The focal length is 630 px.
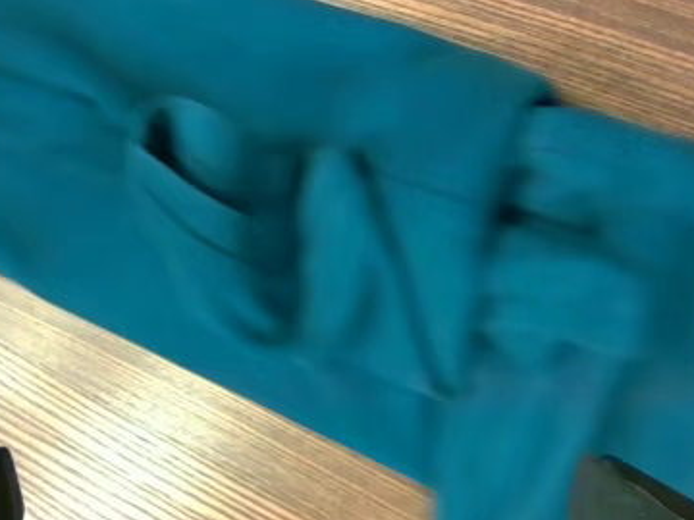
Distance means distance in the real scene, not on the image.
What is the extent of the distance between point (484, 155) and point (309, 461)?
18.1 cm

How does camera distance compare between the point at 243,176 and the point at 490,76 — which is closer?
the point at 490,76

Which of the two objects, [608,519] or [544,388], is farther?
[544,388]

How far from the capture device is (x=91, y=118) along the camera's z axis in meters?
0.325

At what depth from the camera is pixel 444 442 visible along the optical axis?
11.89 inches

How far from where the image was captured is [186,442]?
1.145 feet

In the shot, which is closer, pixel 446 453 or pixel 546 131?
pixel 546 131

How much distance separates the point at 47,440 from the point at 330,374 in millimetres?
194

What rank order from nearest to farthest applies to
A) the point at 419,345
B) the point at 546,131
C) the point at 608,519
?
the point at 608,519 < the point at 546,131 < the point at 419,345

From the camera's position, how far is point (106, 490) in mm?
366

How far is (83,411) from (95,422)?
1.0cm

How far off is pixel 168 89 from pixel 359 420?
7.68 inches

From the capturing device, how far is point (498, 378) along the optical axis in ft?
0.955

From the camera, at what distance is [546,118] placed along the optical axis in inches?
10.77

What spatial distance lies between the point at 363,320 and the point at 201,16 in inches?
6.85

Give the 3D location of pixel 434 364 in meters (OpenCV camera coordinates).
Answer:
(0.040, 0.048, 0.292)

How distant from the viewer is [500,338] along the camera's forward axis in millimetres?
285

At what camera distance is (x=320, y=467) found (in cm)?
33.0

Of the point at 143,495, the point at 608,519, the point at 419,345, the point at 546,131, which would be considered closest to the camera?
the point at 608,519

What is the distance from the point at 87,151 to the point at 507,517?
0.281 metres

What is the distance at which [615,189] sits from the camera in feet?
0.882

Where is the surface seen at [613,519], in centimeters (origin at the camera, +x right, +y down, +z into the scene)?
(3.6, 3.5, 8.6)

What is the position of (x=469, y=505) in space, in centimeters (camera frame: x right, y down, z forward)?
(5.8, 11.8, 30.4)
